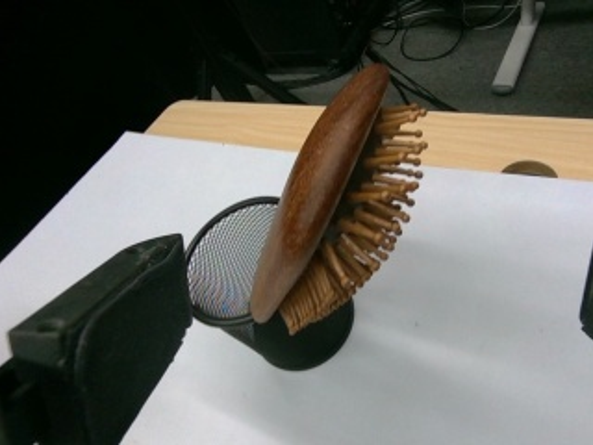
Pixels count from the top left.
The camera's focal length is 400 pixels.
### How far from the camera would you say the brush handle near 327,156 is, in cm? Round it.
11 cm

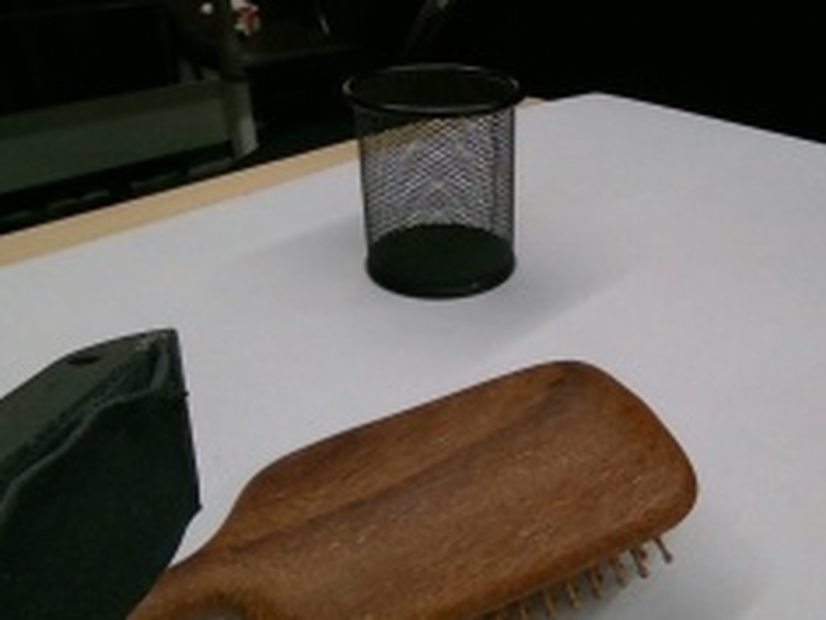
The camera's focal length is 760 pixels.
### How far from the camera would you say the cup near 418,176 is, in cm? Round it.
37 cm

